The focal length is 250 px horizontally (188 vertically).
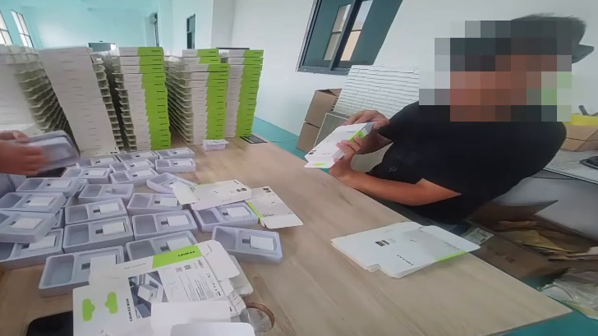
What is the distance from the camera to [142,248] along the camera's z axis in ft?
1.370

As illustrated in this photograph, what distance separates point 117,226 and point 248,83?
946 millimetres

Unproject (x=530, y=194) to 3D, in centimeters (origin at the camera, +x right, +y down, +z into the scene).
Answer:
(117.7, 21.4, 202.5)

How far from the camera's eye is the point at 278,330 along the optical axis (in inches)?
14.89

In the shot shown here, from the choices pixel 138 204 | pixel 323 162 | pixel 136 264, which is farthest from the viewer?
pixel 323 162

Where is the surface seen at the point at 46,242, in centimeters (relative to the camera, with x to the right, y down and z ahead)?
(-47.8, 19.5, 35.2)

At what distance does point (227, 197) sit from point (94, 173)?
1.517 feet

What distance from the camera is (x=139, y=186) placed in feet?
2.127

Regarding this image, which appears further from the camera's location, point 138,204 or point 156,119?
point 156,119

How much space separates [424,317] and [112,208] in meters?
0.645

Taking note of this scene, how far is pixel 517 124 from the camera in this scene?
936mm

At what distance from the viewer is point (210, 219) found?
1.863 ft

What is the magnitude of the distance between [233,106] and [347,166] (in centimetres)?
60.7

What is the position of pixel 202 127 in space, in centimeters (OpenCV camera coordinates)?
(-38.5, -23.6, 103.3)

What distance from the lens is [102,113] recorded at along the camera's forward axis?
748mm

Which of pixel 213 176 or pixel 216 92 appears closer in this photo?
pixel 213 176

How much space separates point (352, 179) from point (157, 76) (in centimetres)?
77.9

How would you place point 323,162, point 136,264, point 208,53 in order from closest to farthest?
1. point 136,264
2. point 323,162
3. point 208,53

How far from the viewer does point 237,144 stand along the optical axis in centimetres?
114.6

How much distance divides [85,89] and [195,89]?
0.395 meters

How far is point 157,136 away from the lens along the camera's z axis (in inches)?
36.19

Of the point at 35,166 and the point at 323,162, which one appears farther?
the point at 323,162

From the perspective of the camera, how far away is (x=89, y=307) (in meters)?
0.261
